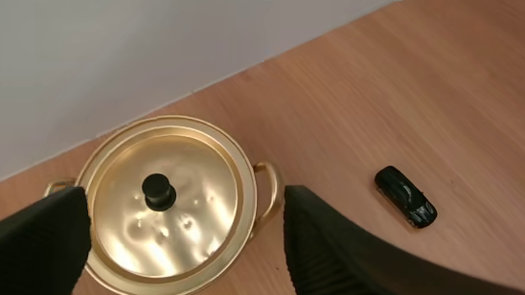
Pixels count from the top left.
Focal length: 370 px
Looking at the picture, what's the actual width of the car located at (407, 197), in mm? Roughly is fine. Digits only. 29
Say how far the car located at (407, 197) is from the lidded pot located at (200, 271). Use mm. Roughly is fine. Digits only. 221
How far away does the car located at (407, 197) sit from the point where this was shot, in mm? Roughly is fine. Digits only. 375
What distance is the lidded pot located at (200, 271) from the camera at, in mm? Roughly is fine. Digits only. 302
